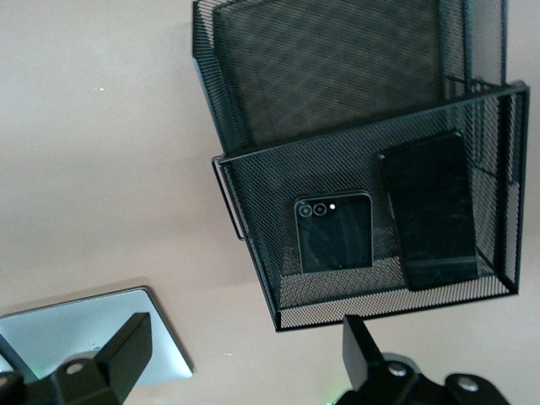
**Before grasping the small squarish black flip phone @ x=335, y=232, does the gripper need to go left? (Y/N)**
N

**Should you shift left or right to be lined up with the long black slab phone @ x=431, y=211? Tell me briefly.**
Going by the photo, right.

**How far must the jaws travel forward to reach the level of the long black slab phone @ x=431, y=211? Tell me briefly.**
I'd say 140 mm.

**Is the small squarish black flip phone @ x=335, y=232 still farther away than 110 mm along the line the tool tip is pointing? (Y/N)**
Y

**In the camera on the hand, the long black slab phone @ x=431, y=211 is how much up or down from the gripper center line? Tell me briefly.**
37 mm up in the tool frame.

